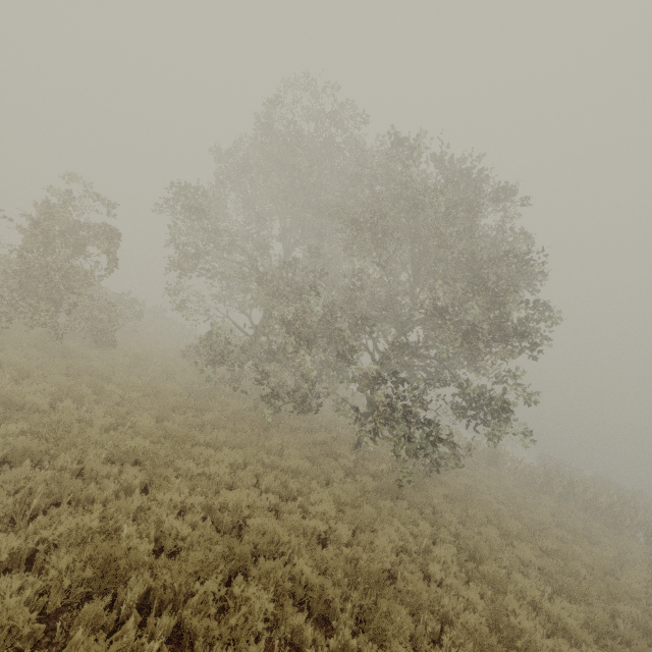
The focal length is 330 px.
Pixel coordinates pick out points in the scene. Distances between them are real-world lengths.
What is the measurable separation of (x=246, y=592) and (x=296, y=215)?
16793mm

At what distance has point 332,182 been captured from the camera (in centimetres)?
1569

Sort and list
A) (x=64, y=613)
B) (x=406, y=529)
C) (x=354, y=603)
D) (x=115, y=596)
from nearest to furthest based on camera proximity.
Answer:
(x=64, y=613), (x=115, y=596), (x=354, y=603), (x=406, y=529)

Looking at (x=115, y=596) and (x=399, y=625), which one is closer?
(x=115, y=596)

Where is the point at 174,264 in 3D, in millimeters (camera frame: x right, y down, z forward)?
(-6932, -2824, 14938)

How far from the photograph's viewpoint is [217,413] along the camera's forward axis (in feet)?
39.8

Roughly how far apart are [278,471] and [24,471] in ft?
18.5

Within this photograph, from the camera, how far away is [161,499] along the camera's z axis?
6.00 metres

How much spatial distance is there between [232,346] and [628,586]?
49.9 ft

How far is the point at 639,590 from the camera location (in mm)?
9656

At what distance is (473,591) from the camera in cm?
673

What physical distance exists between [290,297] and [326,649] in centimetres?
1170

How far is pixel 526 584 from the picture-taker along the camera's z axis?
23.5 feet

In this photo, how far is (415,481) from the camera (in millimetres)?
12516

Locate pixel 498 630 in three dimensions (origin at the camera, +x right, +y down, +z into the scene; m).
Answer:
(3.08, 5.42, 5.81)

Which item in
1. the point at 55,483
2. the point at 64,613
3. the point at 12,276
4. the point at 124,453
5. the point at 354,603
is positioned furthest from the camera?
the point at 12,276

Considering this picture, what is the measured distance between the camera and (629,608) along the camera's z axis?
26.4ft

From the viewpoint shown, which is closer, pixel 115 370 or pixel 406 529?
pixel 406 529

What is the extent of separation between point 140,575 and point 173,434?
472 centimetres

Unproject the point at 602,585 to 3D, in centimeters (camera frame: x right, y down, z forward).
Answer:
(749, 702, 883)

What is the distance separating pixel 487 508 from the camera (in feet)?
38.2

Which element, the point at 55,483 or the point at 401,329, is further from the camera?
the point at 401,329
